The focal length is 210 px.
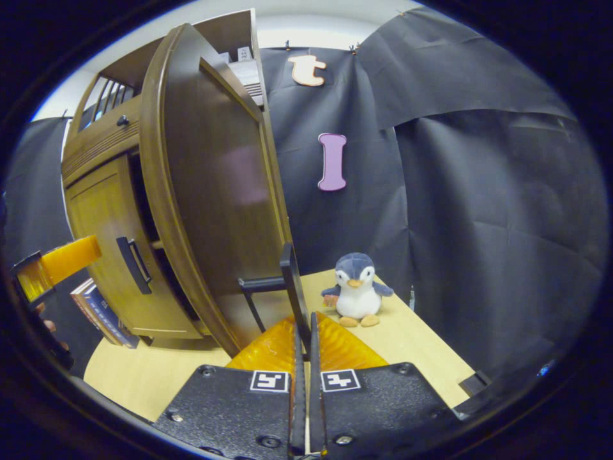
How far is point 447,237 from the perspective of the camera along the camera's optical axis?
116 mm

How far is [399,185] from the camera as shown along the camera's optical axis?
158 millimetres

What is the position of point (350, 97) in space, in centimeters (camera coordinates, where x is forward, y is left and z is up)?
(16.2, -4.5, 15.2)

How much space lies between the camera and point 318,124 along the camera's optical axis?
0.537 feet

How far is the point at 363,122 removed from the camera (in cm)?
16.2

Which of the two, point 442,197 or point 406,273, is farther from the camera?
point 406,273

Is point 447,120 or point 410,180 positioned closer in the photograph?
point 447,120

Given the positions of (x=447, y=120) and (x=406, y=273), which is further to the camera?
(x=406, y=273)

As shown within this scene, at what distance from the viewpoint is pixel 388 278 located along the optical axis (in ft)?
0.568

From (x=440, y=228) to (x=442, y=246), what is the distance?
0.60 inches

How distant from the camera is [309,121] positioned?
0.536ft

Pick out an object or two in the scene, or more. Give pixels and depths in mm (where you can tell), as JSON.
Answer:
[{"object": "plush penguin", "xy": [354, 290], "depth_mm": 80}, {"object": "shoe cabinet", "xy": [98, 179]}, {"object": "pale desk", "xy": [424, 358]}]

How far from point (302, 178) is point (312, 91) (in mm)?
109

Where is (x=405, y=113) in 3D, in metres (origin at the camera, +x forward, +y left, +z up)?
(0.117, -0.075, 0.101)

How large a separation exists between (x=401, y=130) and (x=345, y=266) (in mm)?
135

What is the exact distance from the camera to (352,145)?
0.546 ft

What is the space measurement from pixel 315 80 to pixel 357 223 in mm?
176

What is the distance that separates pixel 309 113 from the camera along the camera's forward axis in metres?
0.162
